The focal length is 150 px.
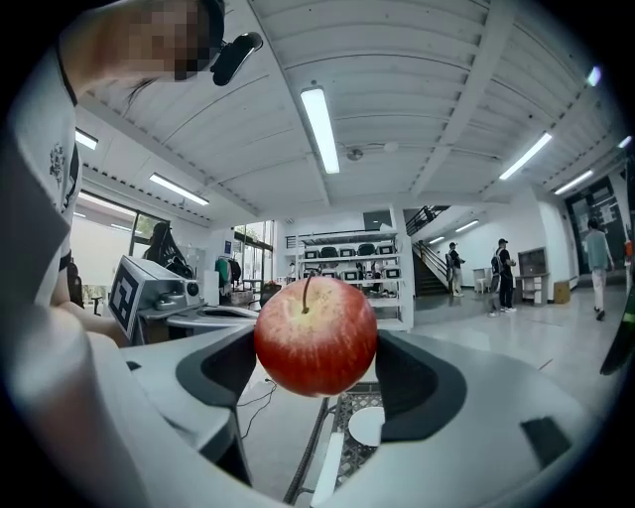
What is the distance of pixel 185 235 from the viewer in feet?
11.19

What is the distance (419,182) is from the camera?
2392mm

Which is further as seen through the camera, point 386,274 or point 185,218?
point 185,218

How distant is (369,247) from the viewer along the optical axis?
2.56m

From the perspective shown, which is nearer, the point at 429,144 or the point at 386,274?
the point at 429,144

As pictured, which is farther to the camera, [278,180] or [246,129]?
[278,180]

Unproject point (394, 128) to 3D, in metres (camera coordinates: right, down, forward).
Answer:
(0.985, -1.589, 1.437)

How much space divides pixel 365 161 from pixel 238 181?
7.309 ft

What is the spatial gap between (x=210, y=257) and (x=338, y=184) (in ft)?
14.47

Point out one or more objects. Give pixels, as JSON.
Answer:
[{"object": "apple", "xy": [316, 335]}]

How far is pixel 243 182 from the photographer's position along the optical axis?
8.010ft

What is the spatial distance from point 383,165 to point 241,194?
2795 mm

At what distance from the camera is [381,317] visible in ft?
9.34

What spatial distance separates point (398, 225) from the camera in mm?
2850

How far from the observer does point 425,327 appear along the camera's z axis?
2.27 m

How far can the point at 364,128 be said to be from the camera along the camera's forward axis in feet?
4.91

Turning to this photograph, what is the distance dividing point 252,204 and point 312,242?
1.73 m

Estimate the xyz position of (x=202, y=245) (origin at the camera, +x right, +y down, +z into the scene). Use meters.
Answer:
(-3.555, -0.238, 3.977)
